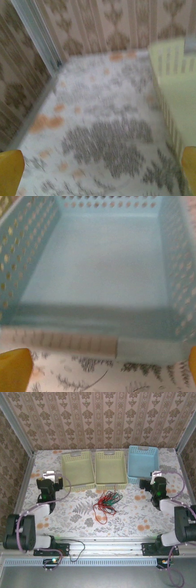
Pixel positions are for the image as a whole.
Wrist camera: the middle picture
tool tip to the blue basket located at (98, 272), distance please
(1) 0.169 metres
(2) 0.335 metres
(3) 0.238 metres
(1) 0.169 metres
